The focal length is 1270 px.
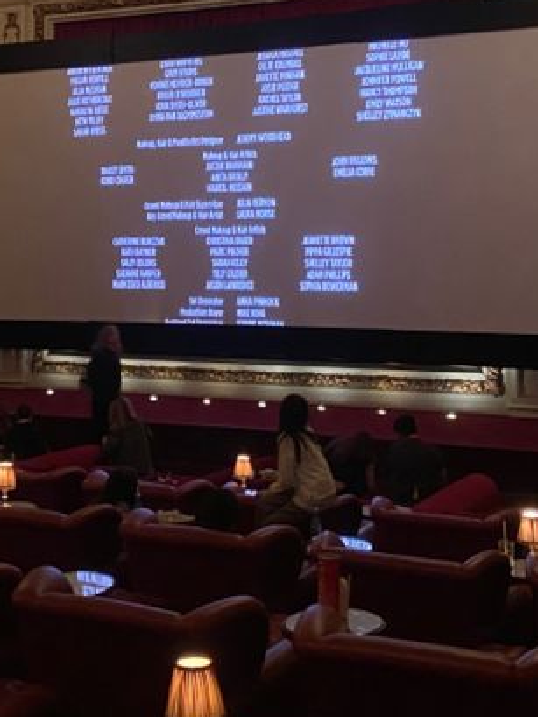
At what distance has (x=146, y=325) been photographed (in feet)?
35.3

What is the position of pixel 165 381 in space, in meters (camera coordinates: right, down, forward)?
(-0.90, 0.19, 10.99)

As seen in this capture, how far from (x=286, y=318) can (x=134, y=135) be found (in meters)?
2.10

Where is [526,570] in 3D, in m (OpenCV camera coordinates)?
(0.82, 0.67, 4.31)

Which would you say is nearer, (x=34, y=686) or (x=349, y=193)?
(x=34, y=686)

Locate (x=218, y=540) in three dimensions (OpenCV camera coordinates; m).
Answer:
(-0.17, 0.60, 4.29)

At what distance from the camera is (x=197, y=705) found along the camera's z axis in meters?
2.75

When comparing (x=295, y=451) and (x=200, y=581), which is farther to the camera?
(x=295, y=451)

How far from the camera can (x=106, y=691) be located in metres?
3.46

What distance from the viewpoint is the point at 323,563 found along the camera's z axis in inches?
145

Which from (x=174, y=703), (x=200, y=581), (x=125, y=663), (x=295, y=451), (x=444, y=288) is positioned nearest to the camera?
(x=174, y=703)

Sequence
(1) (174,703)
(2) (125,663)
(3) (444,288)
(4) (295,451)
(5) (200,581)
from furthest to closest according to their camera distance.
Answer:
(3) (444,288) → (4) (295,451) → (5) (200,581) → (2) (125,663) → (1) (174,703)

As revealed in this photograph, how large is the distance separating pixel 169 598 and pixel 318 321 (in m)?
5.86

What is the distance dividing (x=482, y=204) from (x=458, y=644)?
5.89 meters

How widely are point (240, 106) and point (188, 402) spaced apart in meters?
2.48

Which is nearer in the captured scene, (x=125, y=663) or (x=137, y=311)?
(x=125, y=663)

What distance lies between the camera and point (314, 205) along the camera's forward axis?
10.1 metres

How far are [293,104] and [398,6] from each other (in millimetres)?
1142

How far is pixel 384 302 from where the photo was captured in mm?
9869

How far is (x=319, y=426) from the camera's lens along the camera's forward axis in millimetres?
9260

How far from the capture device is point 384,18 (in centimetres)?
970

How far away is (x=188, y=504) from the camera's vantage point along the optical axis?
5471 mm

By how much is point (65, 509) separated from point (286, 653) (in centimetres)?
249
